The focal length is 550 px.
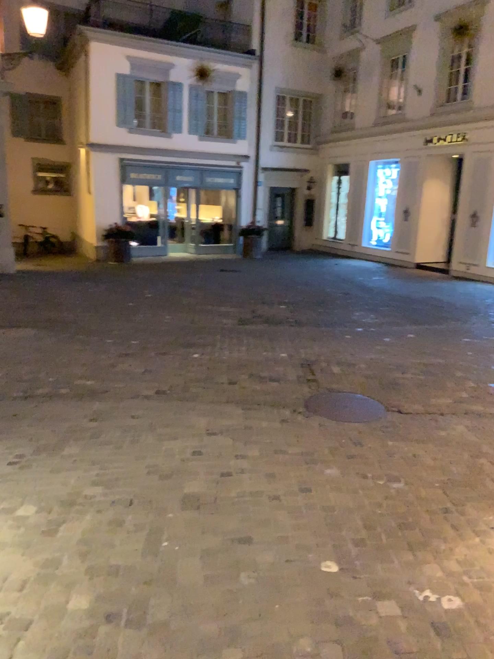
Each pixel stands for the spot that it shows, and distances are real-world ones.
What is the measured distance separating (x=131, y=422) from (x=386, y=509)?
7.05 ft

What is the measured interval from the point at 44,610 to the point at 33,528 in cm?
68

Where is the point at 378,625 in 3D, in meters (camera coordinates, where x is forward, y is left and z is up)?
(2.29, -0.55, -1.27)

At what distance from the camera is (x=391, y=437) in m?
4.28

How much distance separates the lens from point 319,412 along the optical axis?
4.80 meters

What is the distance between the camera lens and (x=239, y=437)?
13.8 ft

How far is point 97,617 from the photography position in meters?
2.28

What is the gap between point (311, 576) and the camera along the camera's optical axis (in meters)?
2.59

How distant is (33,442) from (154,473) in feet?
3.39

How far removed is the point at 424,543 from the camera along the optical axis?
289cm

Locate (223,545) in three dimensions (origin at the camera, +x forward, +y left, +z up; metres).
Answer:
(2.81, 0.11, -1.15)

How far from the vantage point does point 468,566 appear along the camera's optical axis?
2697 millimetres

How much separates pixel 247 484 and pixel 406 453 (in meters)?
1.29

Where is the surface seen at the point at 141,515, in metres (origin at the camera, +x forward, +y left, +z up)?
(3.07, 0.59, -1.08)

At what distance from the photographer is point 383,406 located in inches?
195

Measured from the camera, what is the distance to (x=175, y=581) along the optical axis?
252 cm
